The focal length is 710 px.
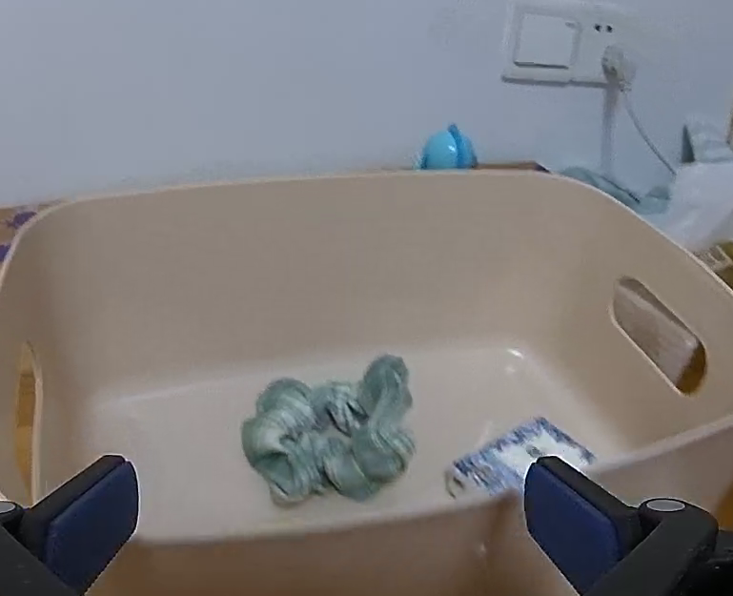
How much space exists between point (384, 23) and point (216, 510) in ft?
1.492

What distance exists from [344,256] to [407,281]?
1.61 inches

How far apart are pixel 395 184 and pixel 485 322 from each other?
0.355 ft

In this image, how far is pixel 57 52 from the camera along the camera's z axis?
0.500 metres

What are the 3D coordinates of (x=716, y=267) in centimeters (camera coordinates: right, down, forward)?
(22.5, -1.9, 41.9)

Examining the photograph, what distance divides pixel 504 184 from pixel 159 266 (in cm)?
18.5

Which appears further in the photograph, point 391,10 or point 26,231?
point 391,10

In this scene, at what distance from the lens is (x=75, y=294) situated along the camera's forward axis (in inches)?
12.52

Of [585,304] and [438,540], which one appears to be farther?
[585,304]

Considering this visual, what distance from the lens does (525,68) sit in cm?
67.9

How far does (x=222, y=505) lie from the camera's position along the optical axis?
31.2cm

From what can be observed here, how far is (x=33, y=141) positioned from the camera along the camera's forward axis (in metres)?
0.529

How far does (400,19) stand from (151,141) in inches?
9.64

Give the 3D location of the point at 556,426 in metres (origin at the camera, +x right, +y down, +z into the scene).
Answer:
(0.105, 0.070, 0.378)

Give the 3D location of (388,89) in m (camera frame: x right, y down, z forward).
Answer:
(0.021, -0.192, 0.637)

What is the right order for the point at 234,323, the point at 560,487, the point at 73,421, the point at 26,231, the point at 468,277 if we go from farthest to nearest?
1. the point at 468,277
2. the point at 234,323
3. the point at 73,421
4. the point at 26,231
5. the point at 560,487

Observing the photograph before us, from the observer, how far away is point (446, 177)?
366 mm

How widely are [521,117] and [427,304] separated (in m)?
0.389

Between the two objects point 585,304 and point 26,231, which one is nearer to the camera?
point 26,231

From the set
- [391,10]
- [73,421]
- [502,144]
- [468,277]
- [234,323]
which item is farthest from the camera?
[502,144]

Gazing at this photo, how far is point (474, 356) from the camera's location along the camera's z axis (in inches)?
16.51

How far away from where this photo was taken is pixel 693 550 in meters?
0.084

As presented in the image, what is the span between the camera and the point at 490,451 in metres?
0.331
